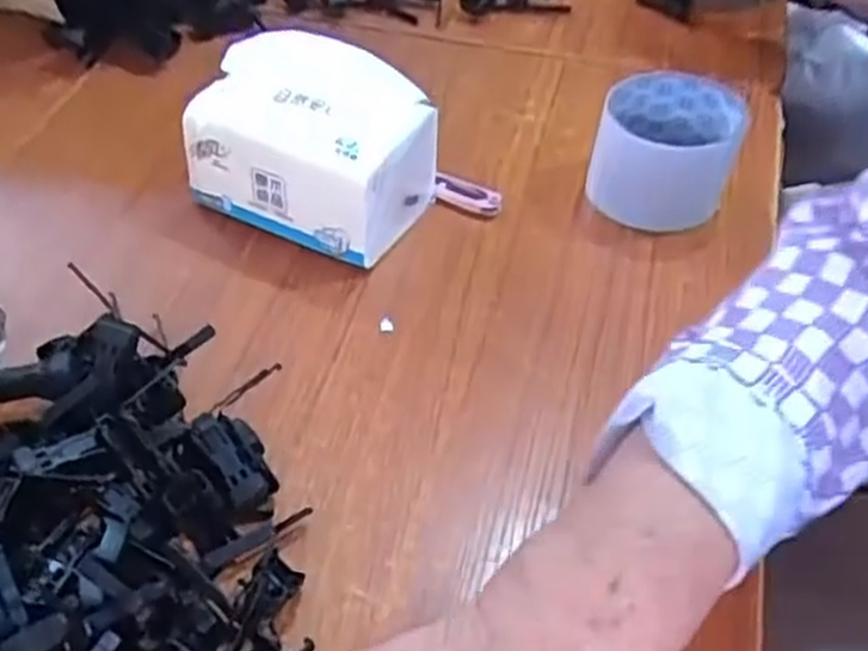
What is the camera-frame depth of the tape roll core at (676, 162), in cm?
56.1
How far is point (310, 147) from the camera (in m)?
0.505
